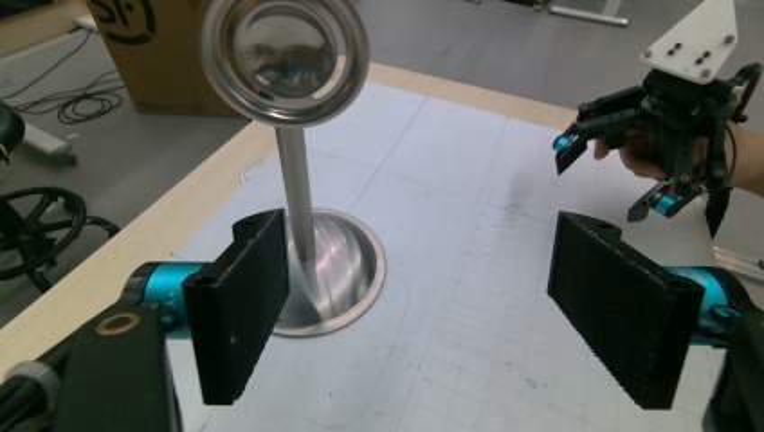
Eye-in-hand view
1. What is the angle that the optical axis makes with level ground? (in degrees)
~46 deg
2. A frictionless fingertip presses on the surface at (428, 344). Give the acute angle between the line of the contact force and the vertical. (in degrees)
~0 deg
